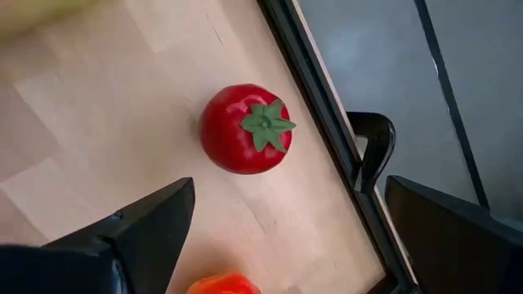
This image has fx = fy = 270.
1. To bring the red tomato at x=243, y=129 into the middle of the view after focusing on the black frame rail at x=328, y=122, should I tell the operator to pan right or left?
left
2. Tapping the black frame rail at x=328, y=122 on its right side as the camera sees it: will that move the black frame rail at x=328, y=122 away from the red tomato at x=243, y=129?
no
